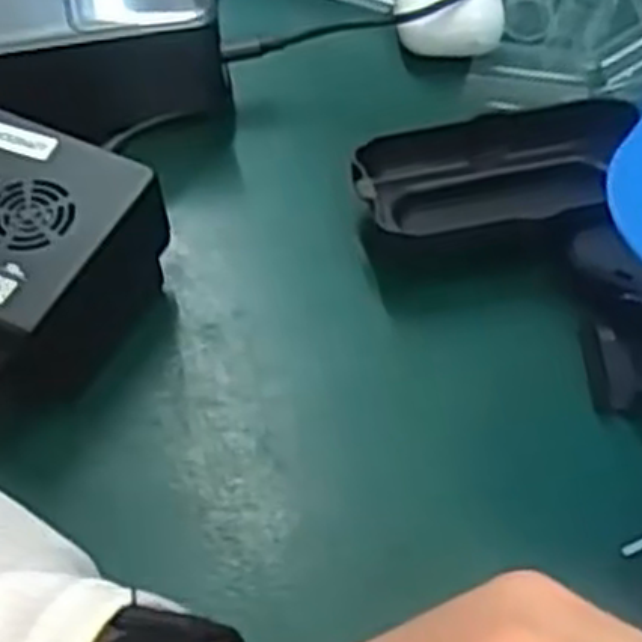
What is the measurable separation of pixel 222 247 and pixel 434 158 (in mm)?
86

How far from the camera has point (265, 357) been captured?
0.388 m

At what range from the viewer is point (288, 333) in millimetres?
397

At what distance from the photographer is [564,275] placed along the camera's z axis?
401 millimetres

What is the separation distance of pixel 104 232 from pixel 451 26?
19.2cm

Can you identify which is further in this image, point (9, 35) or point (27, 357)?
point (9, 35)

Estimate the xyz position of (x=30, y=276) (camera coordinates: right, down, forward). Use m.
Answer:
(-0.090, -0.014, 0.341)

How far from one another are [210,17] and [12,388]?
0.162 meters

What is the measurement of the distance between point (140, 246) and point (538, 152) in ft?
0.519

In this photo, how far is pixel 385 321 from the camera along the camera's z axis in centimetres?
40.8

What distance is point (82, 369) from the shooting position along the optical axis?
37.5cm

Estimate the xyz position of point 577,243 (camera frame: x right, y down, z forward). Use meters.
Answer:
(0.089, -0.027, 0.396)

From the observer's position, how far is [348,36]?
46.0 centimetres

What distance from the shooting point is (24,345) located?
0.353 metres

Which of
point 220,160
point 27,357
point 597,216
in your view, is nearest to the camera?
point 27,357

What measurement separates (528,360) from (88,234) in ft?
0.513

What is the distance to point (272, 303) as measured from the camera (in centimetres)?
40.4

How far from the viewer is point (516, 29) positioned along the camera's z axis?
0.490 meters

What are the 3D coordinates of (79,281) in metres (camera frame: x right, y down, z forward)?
(-0.078, -0.013, 0.357)

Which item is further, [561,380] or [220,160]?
[220,160]

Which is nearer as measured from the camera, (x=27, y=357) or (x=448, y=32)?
(x=27, y=357)

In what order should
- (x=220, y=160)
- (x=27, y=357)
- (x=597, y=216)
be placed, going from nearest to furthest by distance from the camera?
(x=27, y=357) → (x=597, y=216) → (x=220, y=160)
